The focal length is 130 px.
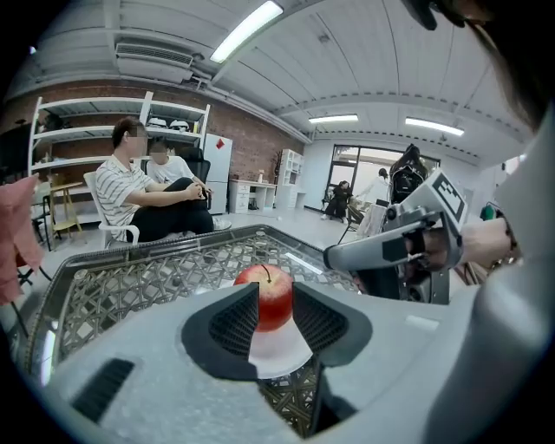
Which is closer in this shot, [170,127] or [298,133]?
[170,127]

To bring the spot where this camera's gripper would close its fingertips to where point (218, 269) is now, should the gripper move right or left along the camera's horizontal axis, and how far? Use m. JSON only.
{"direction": "left", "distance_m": 0.131}

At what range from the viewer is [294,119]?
345.5 cm

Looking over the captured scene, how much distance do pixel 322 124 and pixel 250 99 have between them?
2.30m

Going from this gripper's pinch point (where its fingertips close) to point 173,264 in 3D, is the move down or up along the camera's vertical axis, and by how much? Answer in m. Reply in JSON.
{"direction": "down", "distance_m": 0.042}

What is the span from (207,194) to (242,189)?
127.1cm

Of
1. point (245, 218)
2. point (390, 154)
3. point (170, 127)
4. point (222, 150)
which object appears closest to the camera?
point (170, 127)

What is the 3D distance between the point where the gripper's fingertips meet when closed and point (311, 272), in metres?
0.21

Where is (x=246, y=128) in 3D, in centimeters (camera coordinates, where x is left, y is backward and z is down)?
(79.7, -291.6, -231.7)

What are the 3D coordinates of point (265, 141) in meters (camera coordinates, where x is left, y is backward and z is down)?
(0.354, -3.490, -2.263)

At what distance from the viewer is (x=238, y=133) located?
9.269 ft

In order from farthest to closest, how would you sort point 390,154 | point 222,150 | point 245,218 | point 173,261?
point 390,154
point 245,218
point 222,150
point 173,261

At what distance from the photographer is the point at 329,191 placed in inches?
183.00

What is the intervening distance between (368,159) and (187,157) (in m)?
4.97

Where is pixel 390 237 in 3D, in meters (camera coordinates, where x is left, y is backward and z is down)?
(-0.097, -0.092, 0.016)

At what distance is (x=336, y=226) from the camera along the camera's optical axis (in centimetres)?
340.2

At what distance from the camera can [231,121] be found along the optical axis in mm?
2567

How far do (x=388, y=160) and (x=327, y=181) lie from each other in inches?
87.42

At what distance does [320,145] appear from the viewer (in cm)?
446.5

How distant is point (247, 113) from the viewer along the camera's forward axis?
2769mm

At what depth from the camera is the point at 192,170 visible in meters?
1.53

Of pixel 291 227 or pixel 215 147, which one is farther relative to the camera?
pixel 291 227

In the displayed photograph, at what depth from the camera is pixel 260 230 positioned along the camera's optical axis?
46.4 centimetres

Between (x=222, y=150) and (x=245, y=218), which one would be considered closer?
(x=222, y=150)

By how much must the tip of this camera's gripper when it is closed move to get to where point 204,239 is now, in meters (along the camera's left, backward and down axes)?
(0.208, -0.217, 0.003)

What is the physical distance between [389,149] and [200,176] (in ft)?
16.91

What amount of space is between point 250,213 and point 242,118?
2412mm
